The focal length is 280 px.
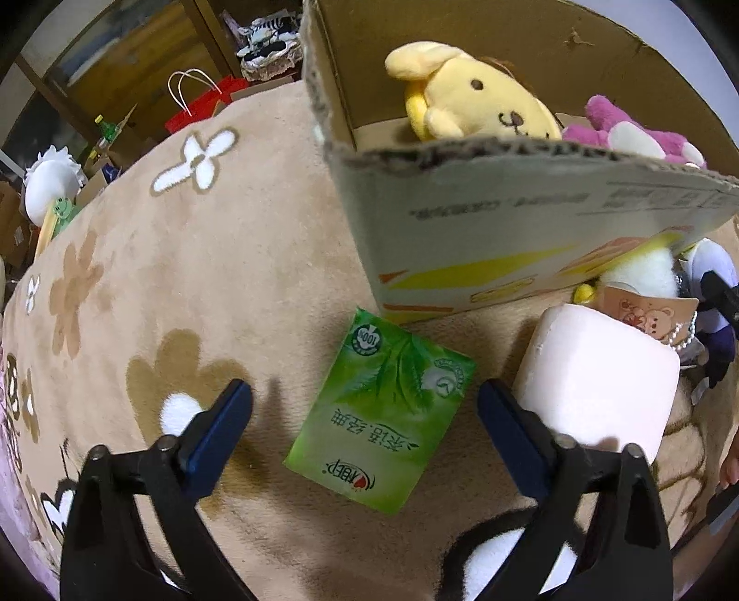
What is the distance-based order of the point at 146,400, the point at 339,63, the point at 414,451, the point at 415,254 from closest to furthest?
the point at 415,254
the point at 414,451
the point at 339,63
the point at 146,400

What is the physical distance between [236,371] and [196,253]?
8.8cm

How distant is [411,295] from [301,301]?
3.04 inches

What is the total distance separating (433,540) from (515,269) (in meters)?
0.13

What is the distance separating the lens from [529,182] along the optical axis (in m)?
0.04

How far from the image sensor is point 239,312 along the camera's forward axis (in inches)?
5.98

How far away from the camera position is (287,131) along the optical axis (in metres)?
0.19

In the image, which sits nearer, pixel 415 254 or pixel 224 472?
pixel 415 254

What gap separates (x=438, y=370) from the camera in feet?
0.33

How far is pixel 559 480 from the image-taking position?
0.160 ft

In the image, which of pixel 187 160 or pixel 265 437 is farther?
pixel 187 160

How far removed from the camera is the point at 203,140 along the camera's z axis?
205mm

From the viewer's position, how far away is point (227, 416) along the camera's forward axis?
84 millimetres

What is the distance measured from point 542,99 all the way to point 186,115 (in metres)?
0.73

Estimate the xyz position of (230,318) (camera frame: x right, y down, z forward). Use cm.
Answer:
(-7.8, 0.9, 15.2)

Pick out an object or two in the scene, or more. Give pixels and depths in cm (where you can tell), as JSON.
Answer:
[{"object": "yellow dog plush", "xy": [470, 107], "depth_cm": 9.9}, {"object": "red bag", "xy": [199, 107], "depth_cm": 48.0}, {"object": "pale pink soft block", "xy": [595, 393], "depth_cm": 7.3}, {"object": "green tissue pack", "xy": [383, 421], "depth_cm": 9.7}, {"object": "bear tag card", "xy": [646, 310]}, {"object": "box", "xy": [507, 222], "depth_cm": 4.7}]

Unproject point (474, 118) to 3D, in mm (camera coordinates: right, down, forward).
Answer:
(49, -82, 102)

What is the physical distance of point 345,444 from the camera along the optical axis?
96 millimetres
